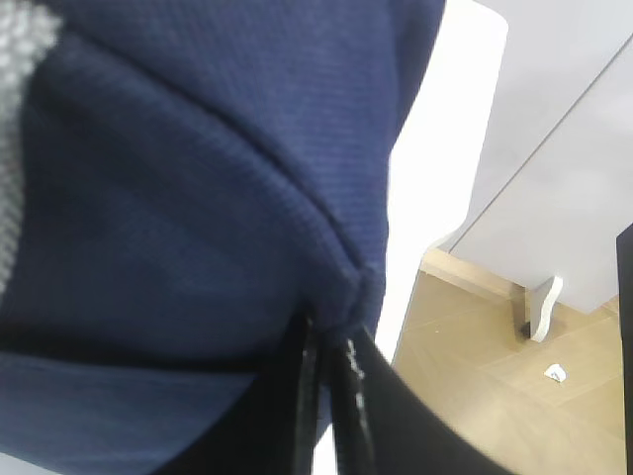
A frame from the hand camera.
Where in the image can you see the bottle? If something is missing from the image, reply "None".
None
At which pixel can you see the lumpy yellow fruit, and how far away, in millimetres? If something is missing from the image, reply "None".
None
